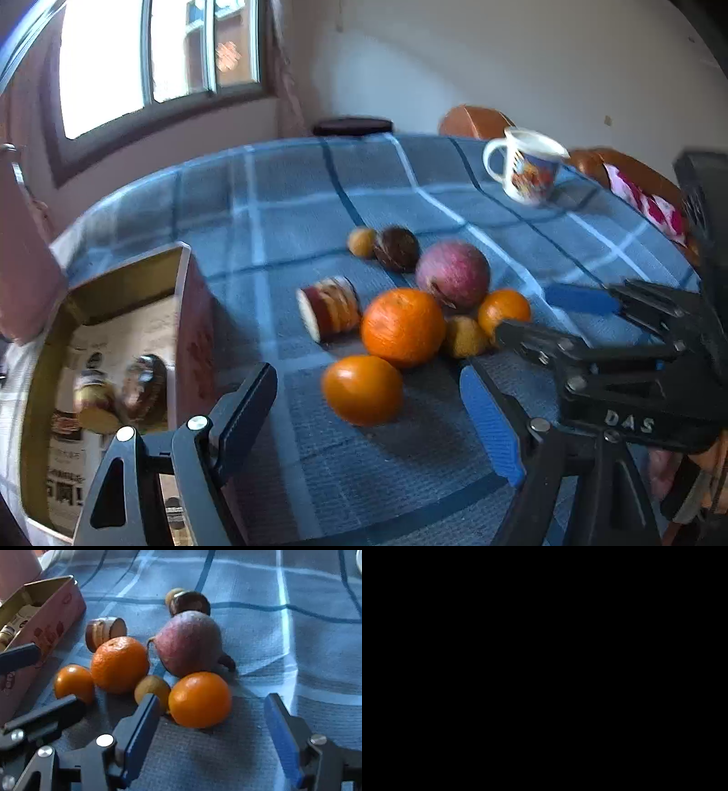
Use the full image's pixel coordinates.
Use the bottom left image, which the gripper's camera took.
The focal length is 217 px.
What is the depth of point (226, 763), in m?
0.119
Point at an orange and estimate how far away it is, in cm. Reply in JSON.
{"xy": [200, 699], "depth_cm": 12.0}
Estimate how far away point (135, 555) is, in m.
0.345
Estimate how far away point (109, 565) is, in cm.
34.6
